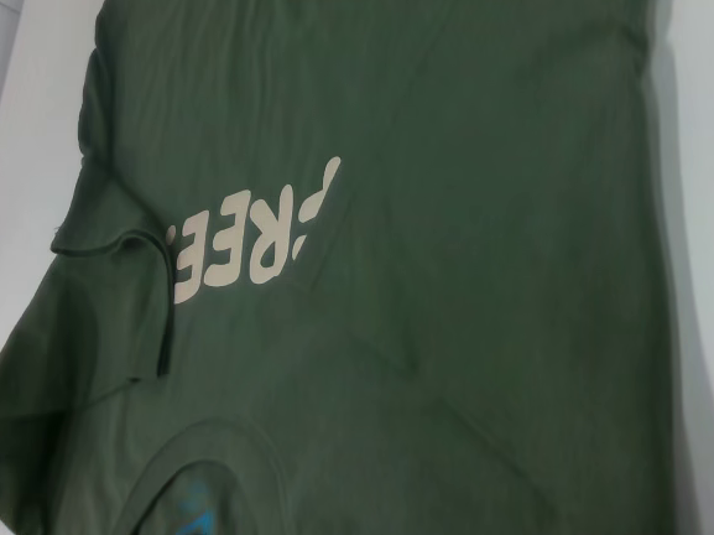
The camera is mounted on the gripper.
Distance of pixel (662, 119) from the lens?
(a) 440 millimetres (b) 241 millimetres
b

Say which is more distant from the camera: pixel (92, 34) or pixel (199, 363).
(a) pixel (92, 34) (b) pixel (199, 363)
a

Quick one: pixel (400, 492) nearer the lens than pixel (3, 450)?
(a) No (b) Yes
b

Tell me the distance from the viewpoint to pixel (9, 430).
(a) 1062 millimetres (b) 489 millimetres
b

